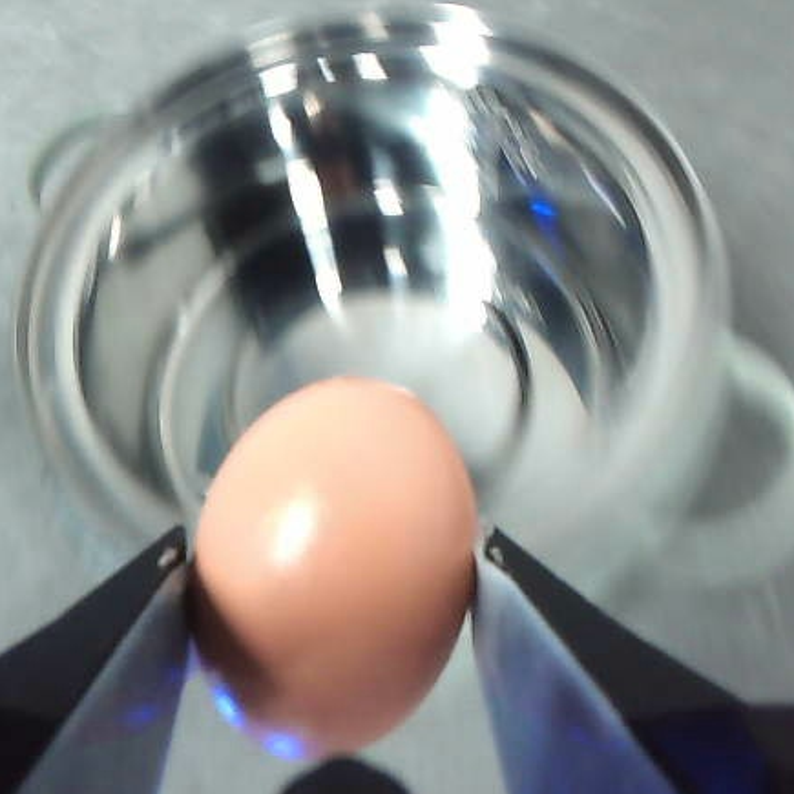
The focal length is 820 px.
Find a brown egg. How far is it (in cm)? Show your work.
Pixel: (336, 577)
Endpoints: (322, 755), (346, 378)
Span in pixels = √((346 - 322)² + (755 - 378)²) = 378 px
Actual span ≈ 5.3 cm
Distance = focal length · actual span / span in pixels = 820 · 5.3 / 378 = 11.5 cm
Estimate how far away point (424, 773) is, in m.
0.33
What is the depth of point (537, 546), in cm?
22.5
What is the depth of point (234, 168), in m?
0.35
